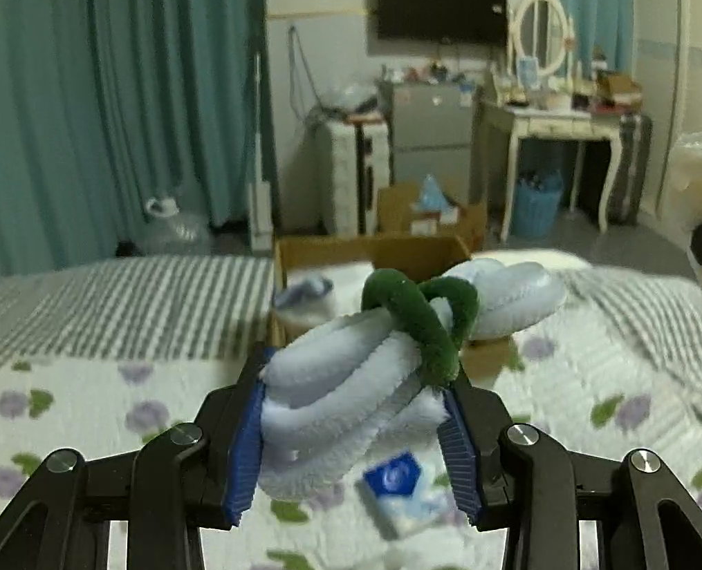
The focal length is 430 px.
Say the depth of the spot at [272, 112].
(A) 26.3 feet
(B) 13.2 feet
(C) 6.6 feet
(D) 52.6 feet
C
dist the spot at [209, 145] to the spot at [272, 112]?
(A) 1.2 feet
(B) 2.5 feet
A
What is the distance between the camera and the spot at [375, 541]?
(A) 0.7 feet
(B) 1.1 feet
B
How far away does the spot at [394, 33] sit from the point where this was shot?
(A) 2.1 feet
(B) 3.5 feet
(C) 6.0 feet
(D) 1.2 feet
C
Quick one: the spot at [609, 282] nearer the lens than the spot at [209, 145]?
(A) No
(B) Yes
B
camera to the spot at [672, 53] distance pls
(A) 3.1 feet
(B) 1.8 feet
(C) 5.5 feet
C
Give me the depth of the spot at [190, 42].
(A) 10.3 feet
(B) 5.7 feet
B
